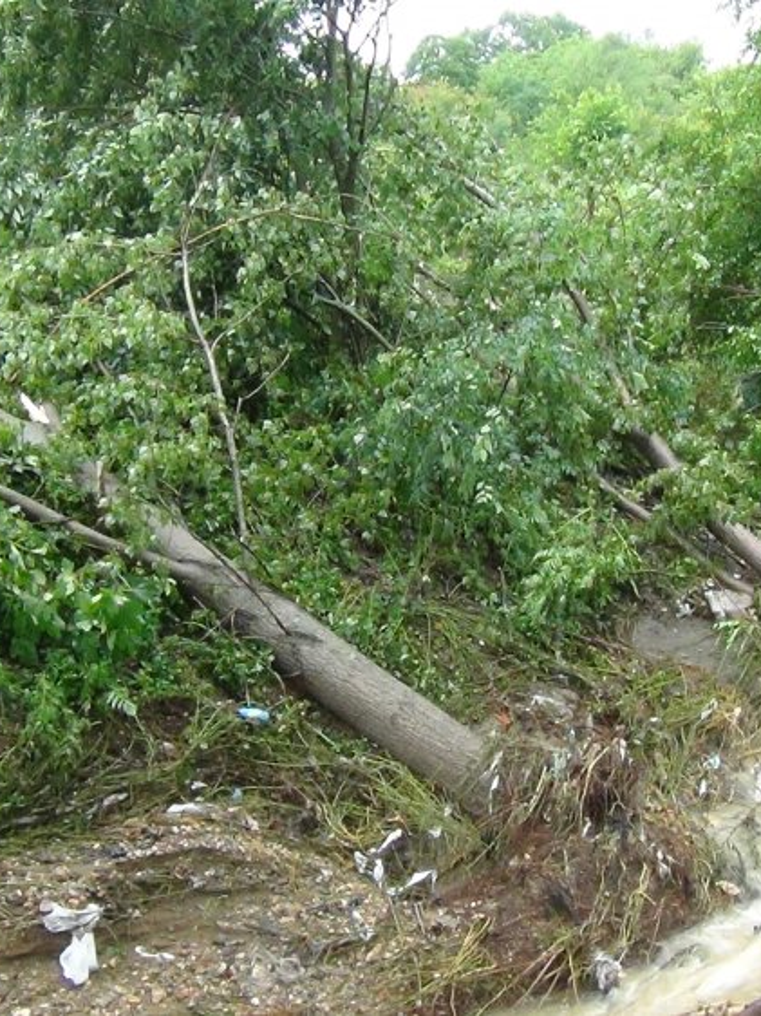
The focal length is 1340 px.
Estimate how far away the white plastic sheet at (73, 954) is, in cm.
414.8
